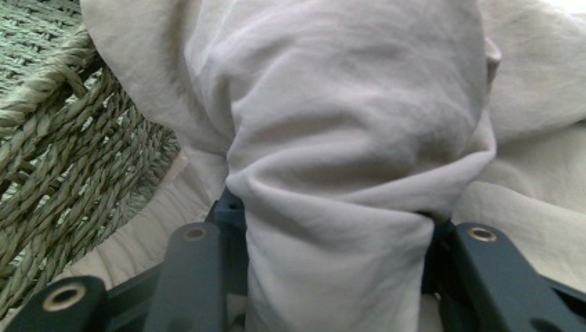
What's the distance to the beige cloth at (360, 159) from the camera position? about 0.059 m
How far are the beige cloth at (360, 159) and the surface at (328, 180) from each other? about 0.008 m
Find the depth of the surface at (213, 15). about 0.067 m
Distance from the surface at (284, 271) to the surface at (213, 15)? about 0.058 m
